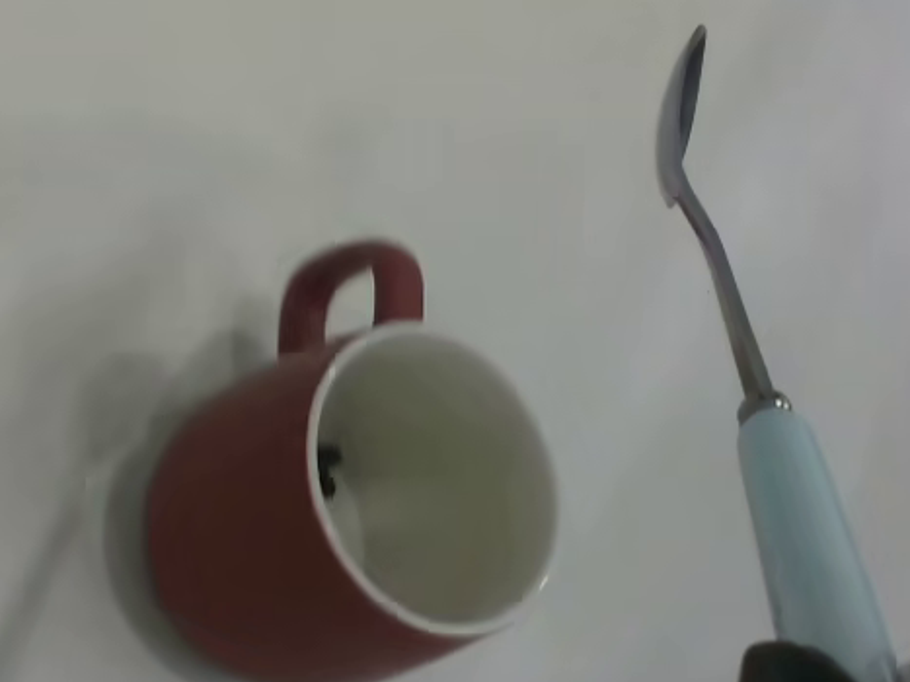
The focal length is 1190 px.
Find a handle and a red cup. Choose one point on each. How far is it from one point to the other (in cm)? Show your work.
Handle: at (322, 275), depth ≈ 35.4 cm
Red cup: at (351, 513), depth ≈ 37.6 cm
Difference in the image plane ≈ 7.2 cm
Depth difference = 37.6 - 35.4 = 2.2 cm
Straight-line distance = √(difference in the image plane² + depth difference²) = √(7.2² + 2.2²) = 7.5 cm
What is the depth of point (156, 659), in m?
0.338
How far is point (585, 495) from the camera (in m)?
0.461
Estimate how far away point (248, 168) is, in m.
0.402
